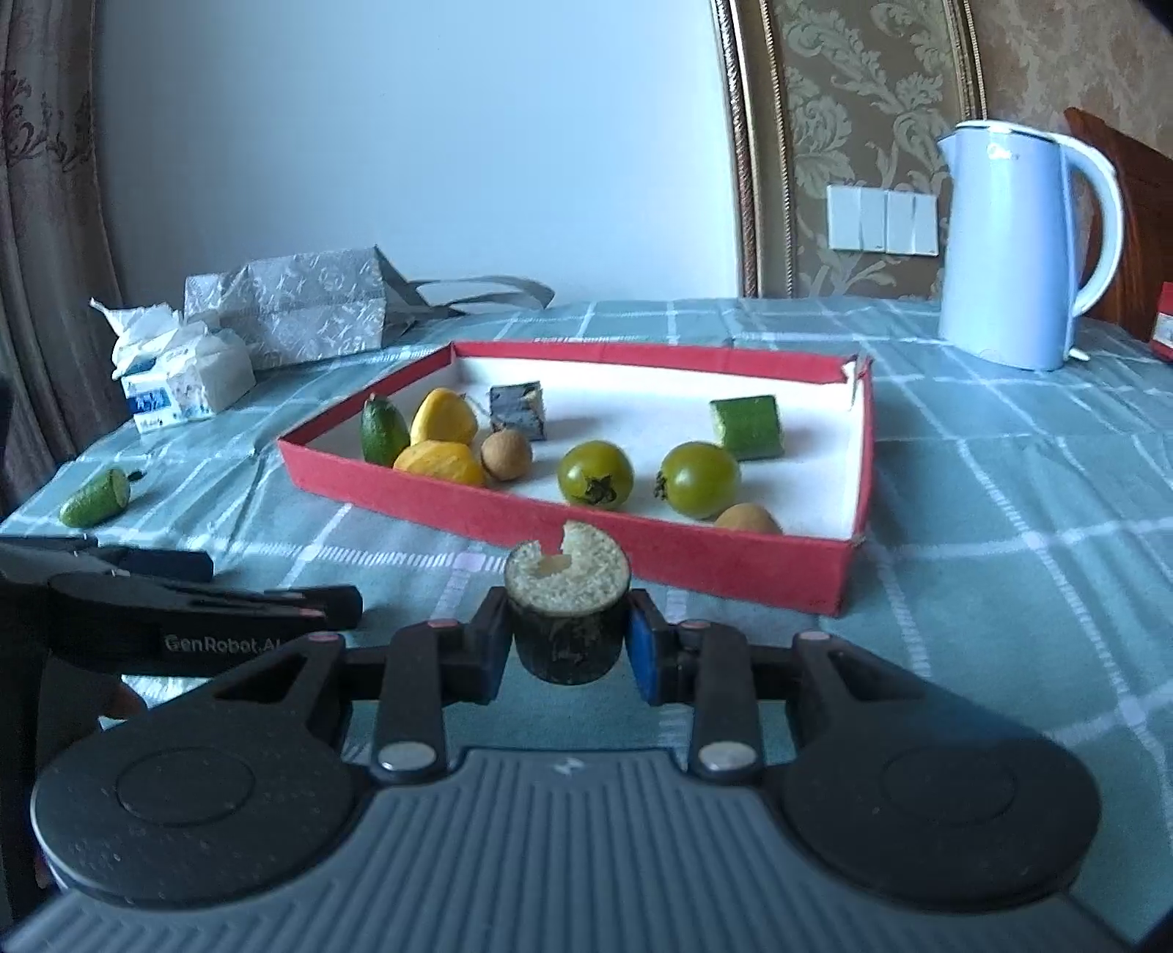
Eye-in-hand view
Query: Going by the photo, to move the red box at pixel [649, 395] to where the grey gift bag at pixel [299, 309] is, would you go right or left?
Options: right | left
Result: left
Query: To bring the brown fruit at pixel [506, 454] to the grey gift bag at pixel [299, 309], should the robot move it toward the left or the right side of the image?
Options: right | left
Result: left
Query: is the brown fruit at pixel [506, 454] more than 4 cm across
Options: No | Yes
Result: No
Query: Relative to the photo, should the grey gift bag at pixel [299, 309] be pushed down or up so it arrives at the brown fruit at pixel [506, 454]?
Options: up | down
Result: down
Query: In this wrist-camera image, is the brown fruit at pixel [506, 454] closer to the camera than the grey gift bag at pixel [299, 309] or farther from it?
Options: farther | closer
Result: closer
